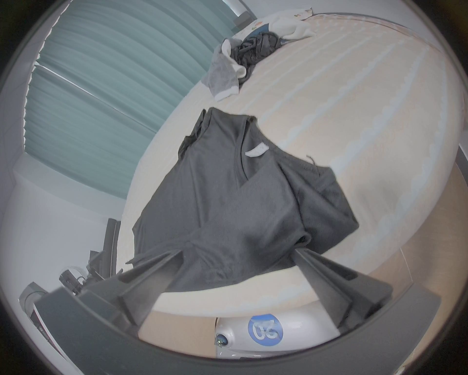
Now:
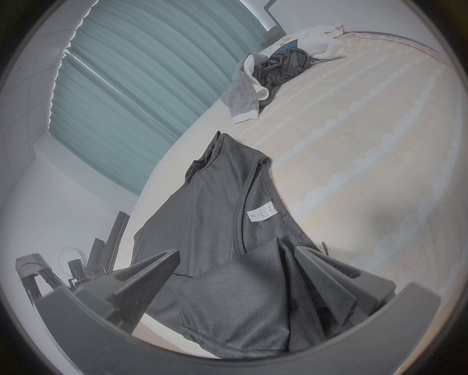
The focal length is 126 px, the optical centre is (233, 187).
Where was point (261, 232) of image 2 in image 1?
[259, 166]
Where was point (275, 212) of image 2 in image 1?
[267, 148]
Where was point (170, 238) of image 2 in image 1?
[173, 209]
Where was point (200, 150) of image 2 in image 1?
[188, 130]
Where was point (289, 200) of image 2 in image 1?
[276, 139]
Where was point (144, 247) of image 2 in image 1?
[146, 234]
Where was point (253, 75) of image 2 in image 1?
[231, 56]
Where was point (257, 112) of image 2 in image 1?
[237, 87]
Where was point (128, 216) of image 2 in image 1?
[118, 221]
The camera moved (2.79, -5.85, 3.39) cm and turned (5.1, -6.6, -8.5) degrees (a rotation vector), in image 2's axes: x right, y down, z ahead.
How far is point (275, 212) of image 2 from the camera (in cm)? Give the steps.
Match in image 1: (267, 148)
Lens distortion: small
With the camera's turn undone = (267, 148) rotated by (-5.1, 6.6, 8.5) degrees = (287, 165)
Disparity in y = 165 - 212 = -47 px
Pixels from centre = 165 - 187 = -22 px
Depth = (focal length * move down - pixels from centre * move ahead) / disparity = (126 * (-5.85) - (-22) * 3.39) / (-47) = (-737.1 - (-74.58)) / (-47) = -662.52 / (-47) = 14.1 cm
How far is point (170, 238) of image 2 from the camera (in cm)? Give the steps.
Match in image 1: (173, 209)
Lens distortion: too large to triangulate
Depth: about 26.0 cm
